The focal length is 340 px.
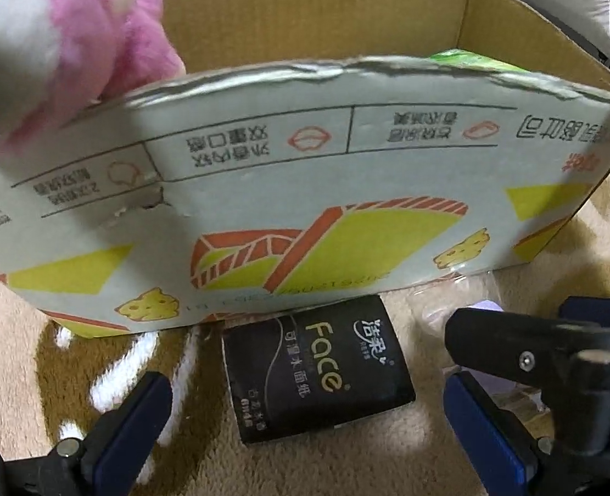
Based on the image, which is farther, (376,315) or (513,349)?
(376,315)

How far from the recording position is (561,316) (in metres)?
0.137

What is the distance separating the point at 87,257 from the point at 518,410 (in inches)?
6.86

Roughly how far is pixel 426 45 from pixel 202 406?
9.47 inches

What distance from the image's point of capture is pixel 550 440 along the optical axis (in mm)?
58

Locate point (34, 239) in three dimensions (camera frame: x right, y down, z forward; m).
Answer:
(-0.074, -0.004, 0.072)

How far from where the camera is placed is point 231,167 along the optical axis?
0.071 m

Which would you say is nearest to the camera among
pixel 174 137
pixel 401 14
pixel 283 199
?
pixel 174 137

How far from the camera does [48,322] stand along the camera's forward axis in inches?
5.62

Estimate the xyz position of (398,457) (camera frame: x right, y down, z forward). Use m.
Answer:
(0.037, 0.081, 0.110)

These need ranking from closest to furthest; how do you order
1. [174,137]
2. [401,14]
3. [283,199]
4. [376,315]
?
1. [174,137]
2. [283,199]
3. [376,315]
4. [401,14]

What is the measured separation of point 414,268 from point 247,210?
3.06 inches

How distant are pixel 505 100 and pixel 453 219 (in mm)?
49

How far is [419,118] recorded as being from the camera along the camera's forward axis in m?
0.067

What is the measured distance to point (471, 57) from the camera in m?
0.148

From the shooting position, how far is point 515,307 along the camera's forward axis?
0.145 meters

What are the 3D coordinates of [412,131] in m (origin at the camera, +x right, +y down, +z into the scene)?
(0.024, -0.027, 0.071)

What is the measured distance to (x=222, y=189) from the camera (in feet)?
0.250

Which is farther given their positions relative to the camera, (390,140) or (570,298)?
(570,298)

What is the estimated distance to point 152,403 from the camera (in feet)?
0.291

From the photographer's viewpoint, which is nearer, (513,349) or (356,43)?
(513,349)

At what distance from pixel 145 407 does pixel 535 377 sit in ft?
0.353

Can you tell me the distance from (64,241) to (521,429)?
0.133 m
